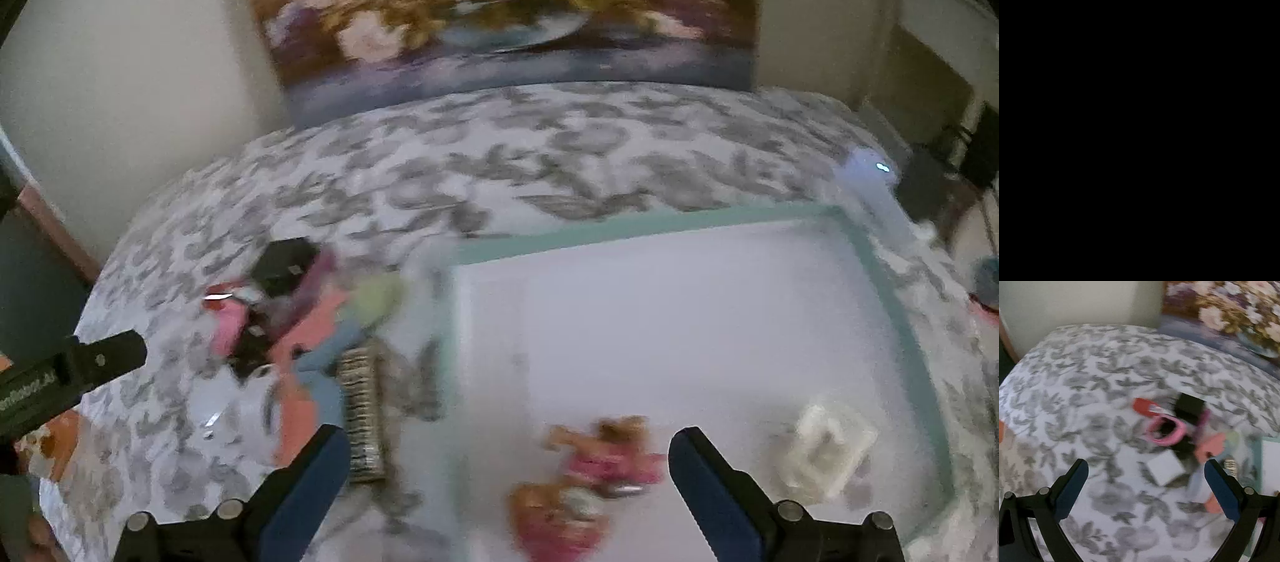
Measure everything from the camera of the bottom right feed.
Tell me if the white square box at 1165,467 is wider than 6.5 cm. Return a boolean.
False
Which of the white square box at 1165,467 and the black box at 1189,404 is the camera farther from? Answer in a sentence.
My answer is the black box.
